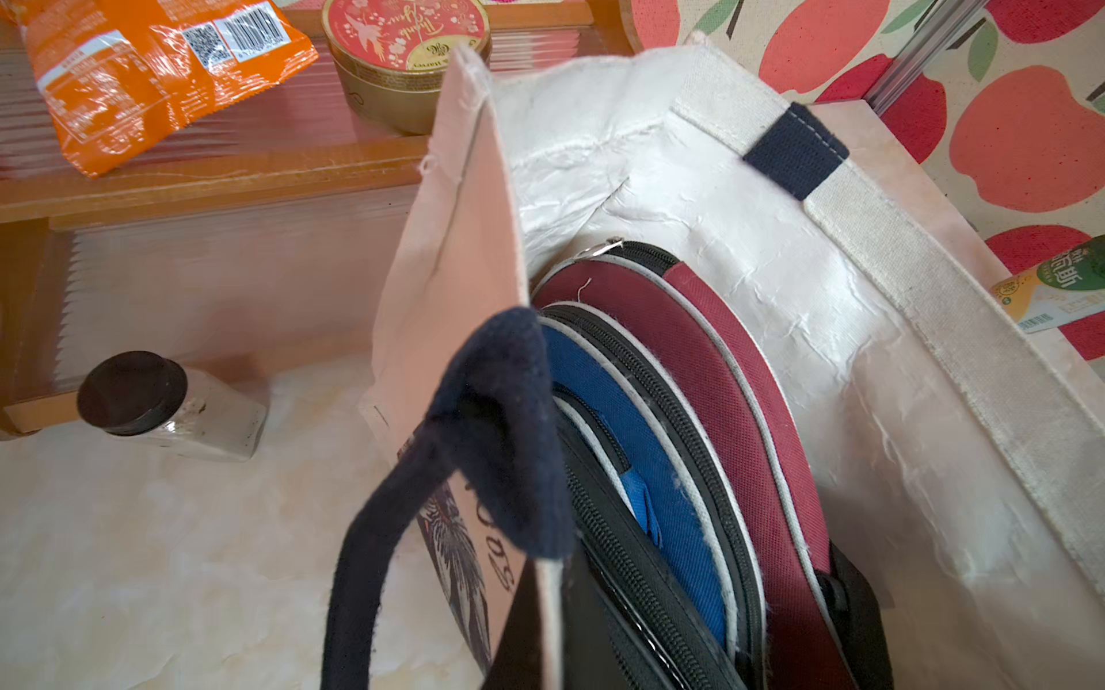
To pick up the navy fabric strap at pixel <796, 154>, how wide is it across?
=> about 2.9 cm
What's the depth to the navy fabric strap at pixel <796, 154>?
=> about 15.2 cm
